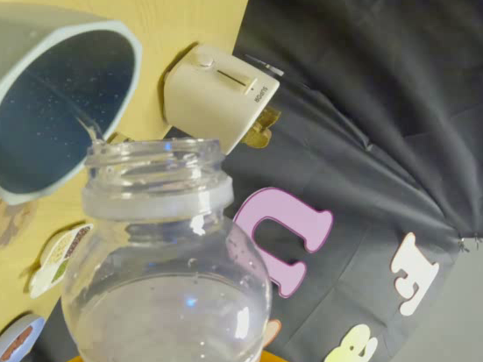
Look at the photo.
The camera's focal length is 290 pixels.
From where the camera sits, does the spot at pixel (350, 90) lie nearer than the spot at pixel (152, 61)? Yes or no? No
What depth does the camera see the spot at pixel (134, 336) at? 63 mm
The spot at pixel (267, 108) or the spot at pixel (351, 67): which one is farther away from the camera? The spot at pixel (351, 67)
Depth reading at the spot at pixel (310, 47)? 819 mm
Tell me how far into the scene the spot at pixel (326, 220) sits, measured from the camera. 931 mm
